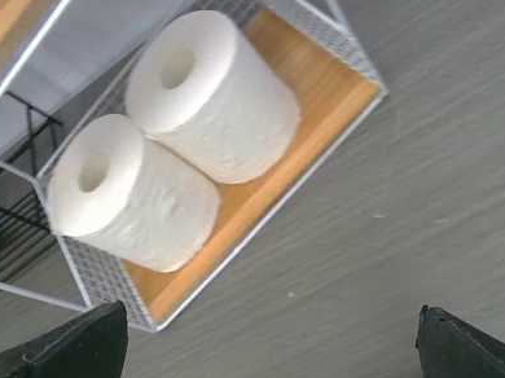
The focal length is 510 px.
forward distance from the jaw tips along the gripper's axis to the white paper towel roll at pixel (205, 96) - 246 millimeters
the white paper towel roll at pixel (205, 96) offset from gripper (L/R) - left: 51 millimeters
